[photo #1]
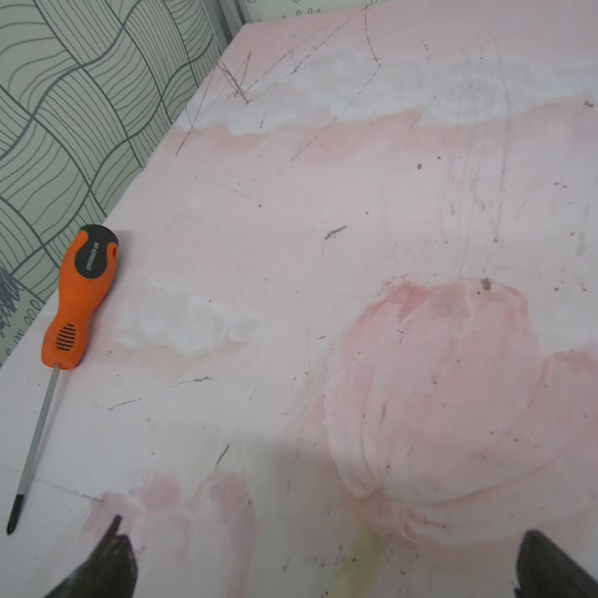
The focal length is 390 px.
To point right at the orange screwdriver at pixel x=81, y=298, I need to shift 13.5 cm to the left and 0.7 cm up.
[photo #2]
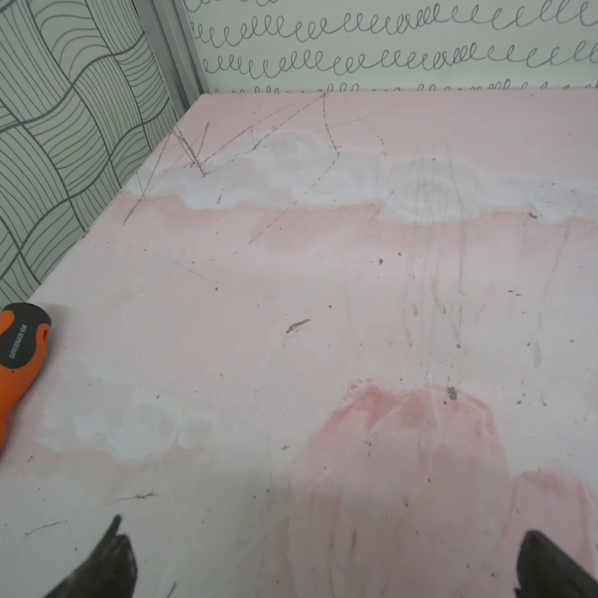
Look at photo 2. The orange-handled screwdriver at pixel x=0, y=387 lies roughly 18.2 cm from the fingertips.
